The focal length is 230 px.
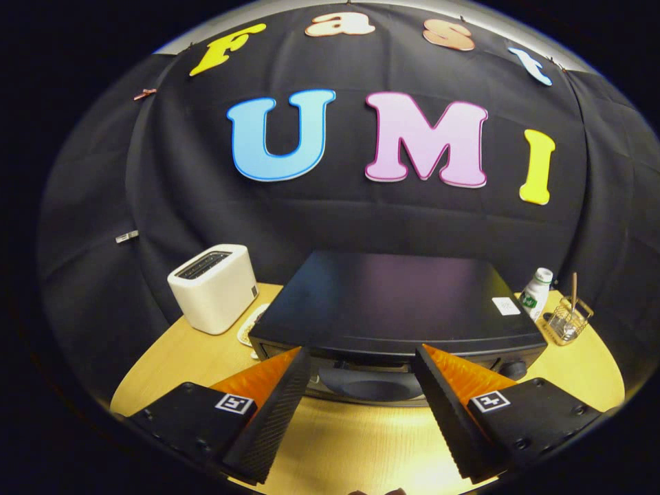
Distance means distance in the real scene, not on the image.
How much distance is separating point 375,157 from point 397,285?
450 millimetres

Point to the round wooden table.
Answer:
(360, 440)

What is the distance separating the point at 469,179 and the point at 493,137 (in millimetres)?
192

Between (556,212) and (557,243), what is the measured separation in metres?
0.153

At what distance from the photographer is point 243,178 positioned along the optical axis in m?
0.639

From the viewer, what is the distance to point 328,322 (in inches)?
8.53

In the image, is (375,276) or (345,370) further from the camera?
(375,276)

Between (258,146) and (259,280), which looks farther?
(259,280)

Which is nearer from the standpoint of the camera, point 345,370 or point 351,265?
point 345,370

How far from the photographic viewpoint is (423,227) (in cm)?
61.8

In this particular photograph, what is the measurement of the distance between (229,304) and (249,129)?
1.847 ft

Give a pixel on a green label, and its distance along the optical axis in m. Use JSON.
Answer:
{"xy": [529, 301], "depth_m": 0.291}

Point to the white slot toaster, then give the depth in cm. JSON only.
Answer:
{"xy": [214, 287], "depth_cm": 42.0}

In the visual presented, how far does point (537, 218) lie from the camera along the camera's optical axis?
1.731ft

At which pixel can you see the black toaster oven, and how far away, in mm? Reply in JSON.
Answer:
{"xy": [394, 295], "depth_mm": 251}

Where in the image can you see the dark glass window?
(360, 384)

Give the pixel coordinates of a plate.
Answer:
[249,324]

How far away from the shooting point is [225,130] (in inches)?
22.58

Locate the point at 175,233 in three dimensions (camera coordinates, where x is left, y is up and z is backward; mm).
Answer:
(587, 67, -701)

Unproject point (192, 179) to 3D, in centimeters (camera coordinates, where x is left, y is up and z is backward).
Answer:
(48.0, 26.3, -63.1)

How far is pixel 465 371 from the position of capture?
8.6 cm

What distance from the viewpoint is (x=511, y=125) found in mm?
428

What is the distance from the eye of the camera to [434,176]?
1.821 feet
